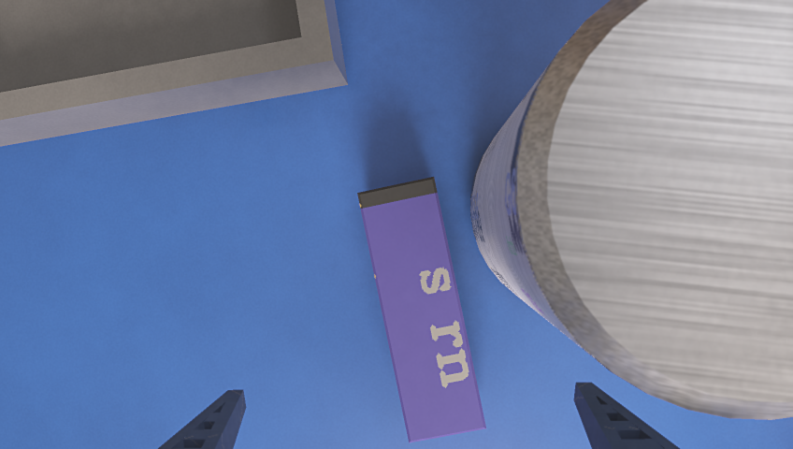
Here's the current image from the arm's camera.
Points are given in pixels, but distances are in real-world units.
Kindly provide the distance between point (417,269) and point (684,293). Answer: 94 mm.
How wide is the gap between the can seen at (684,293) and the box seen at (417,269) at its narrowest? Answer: 10 mm.
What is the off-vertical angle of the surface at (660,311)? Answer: 90 deg.
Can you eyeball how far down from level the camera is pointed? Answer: 87 deg.
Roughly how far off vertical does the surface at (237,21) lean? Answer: 90 deg.
